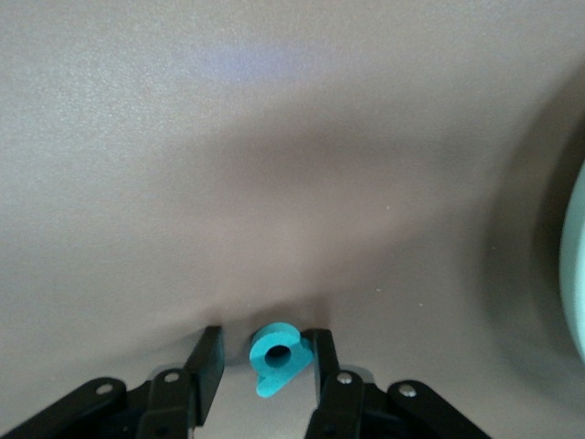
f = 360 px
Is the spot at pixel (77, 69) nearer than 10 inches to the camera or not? yes
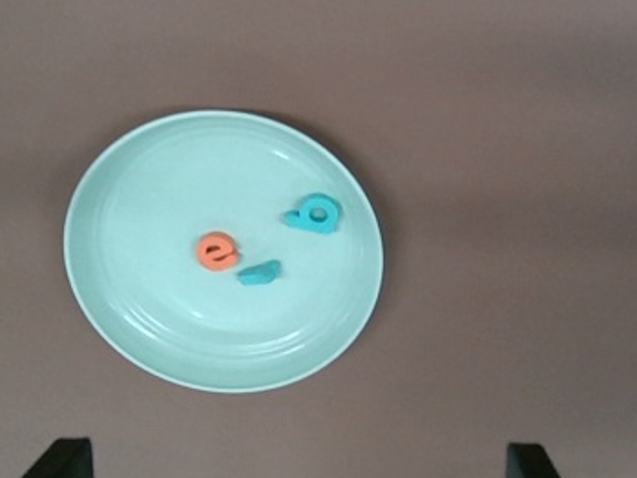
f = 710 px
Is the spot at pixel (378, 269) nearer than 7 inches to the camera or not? no
